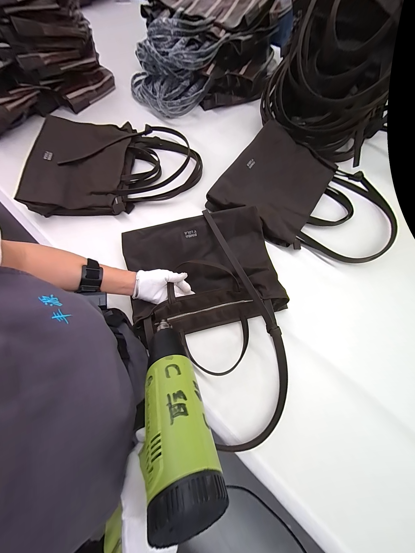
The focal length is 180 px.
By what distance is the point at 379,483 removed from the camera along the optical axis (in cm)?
34.0

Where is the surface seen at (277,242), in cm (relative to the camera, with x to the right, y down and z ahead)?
(19.7, -9.7, 50.4)

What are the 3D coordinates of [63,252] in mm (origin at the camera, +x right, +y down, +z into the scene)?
(-269, -44, 332)

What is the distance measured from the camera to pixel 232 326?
0.440 m

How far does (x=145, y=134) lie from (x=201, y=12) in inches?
23.74

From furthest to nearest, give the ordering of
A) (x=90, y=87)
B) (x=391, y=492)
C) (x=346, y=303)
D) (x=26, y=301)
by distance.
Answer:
(x=90, y=87)
(x=346, y=303)
(x=391, y=492)
(x=26, y=301)

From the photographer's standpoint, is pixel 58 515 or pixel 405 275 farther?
pixel 405 275

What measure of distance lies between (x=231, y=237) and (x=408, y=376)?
21.51 inches

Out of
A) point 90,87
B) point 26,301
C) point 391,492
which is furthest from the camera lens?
point 90,87

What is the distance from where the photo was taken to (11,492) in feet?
0.400

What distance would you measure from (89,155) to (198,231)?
0.494 m

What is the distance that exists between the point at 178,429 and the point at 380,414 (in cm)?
50.2

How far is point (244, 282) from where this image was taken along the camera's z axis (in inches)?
16.29

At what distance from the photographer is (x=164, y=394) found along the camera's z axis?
0.703 feet

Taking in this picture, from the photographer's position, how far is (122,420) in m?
0.214

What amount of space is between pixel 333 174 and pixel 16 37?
1058 mm

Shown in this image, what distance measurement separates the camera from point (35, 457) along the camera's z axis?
0.453ft

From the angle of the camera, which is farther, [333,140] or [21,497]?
[333,140]

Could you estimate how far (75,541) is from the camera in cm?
13.7

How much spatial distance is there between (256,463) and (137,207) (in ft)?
2.316

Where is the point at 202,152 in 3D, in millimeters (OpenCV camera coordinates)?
(-21, -494, 708)

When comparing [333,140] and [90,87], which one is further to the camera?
[90,87]

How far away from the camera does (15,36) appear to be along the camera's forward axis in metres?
0.536
